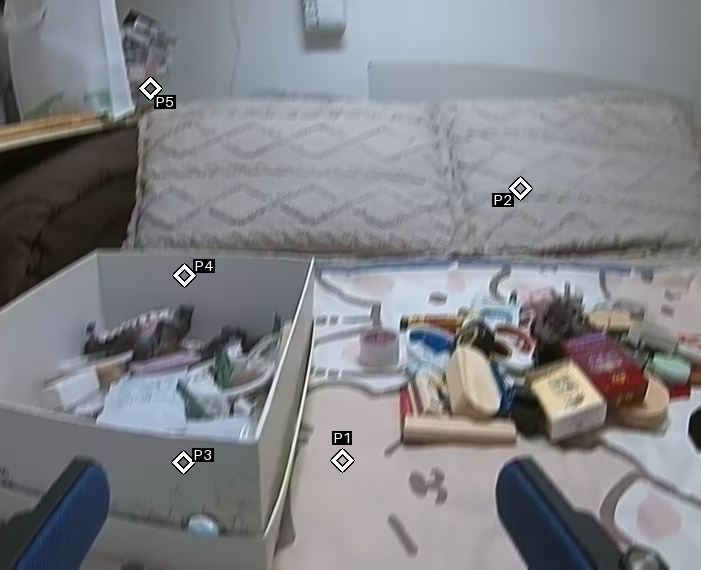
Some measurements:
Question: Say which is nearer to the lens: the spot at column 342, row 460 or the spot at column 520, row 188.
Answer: The spot at column 342, row 460

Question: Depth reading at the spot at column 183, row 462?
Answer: 20.8 cm

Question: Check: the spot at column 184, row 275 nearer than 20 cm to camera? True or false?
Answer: False

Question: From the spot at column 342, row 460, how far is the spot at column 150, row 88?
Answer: 102.3 cm

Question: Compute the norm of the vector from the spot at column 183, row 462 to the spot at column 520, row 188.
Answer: 88.2 cm

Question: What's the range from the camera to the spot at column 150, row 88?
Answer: 100.3 cm

